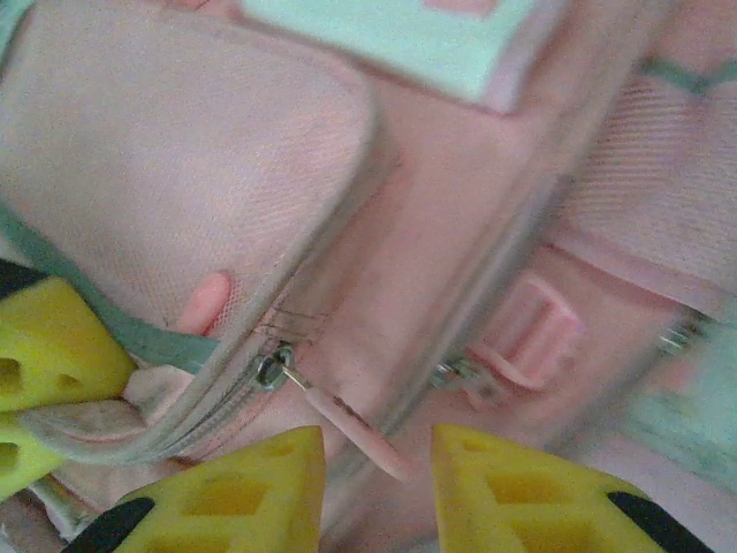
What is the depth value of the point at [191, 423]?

Approx. 0.11 m.

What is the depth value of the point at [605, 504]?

Approx. 0.06 m.

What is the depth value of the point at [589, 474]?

Approx. 0.07 m.

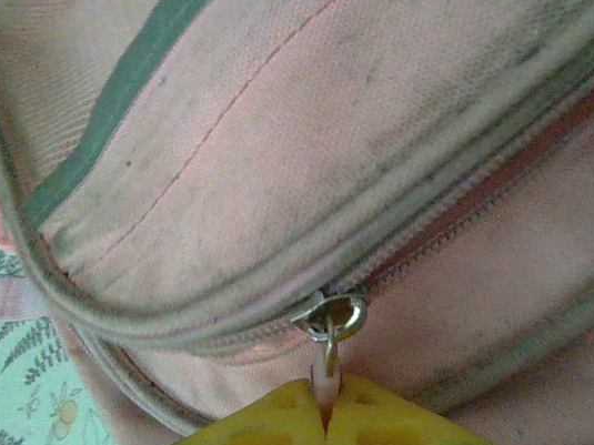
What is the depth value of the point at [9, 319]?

Approx. 0.25 m.

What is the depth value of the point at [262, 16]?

Approx. 0.08 m.

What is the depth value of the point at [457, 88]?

Approx. 0.06 m.

